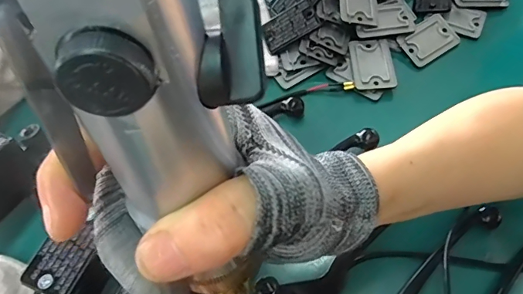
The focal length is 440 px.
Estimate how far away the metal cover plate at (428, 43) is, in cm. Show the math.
Opposite edges: (406, 55), (449, 26)
Physical size: about 4.8 cm
Size in pixels = sqrt((449 - 406)^2 + (55 - 26)^2) = 52 px
Distance from the camera = focal length * physical size / size in pixels = 440 * 4.8 / 52 = 40.6 cm
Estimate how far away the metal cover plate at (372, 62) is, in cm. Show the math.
Opposite edges: (372, 39), (372, 90)
Physical size: about 4.4 cm
Size in pixels = 90 - 39 = 51 px
Distance from the camera = focal length * physical size / size in pixels = 440 * 4.4 / 51 = 38.0 cm
